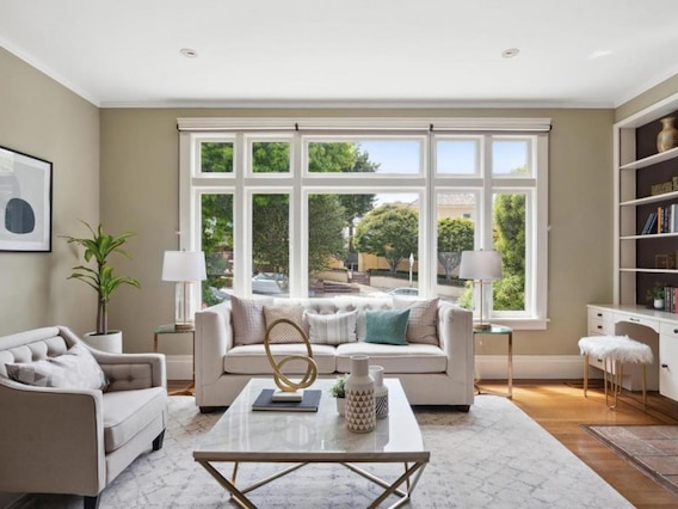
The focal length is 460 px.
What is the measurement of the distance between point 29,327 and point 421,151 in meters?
3.78

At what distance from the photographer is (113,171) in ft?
15.2

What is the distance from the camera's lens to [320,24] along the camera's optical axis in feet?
10.0

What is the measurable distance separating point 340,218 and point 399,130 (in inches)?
41.5

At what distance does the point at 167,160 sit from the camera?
4.64m

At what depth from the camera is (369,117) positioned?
180 inches

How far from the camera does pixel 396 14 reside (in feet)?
9.59

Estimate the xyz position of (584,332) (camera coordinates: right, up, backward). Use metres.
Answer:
(2.48, -0.79, -4.59)

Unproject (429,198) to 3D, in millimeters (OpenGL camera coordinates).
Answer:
(913, 561, -4622)

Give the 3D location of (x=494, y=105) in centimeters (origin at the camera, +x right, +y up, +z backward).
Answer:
(156, 149, -457)

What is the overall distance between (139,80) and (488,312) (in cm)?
393

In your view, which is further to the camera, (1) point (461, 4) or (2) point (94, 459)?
(1) point (461, 4)

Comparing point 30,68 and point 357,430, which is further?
point 30,68

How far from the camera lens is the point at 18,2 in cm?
282

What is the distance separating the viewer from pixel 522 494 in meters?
2.35

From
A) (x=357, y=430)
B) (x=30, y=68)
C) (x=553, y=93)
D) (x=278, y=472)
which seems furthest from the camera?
(x=553, y=93)

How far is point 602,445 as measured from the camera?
2.98m

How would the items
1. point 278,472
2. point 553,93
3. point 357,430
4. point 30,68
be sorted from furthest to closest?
point 553,93
point 30,68
point 278,472
point 357,430

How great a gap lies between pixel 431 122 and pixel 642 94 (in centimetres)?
191

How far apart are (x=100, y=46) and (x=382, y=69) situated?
84.3 inches

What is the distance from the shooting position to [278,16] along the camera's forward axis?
2962mm

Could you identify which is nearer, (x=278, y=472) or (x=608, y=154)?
(x=278, y=472)

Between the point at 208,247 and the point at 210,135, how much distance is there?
1.14m
